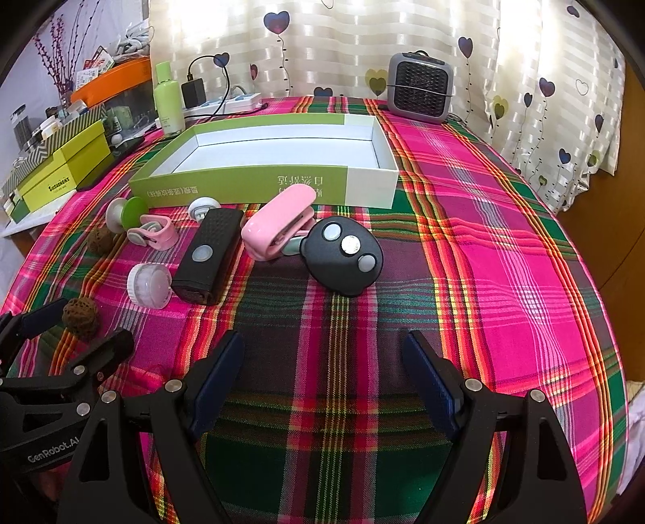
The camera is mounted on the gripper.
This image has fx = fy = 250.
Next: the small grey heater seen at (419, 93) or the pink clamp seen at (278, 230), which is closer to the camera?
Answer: pink clamp
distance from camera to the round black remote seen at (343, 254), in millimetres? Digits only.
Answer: 137
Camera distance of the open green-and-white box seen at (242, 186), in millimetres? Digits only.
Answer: 180
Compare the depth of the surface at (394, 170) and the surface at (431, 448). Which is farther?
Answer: surface at (394, 170)
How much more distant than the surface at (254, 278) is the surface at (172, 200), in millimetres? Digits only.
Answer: 45
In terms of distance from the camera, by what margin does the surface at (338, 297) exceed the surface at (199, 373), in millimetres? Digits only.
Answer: 60
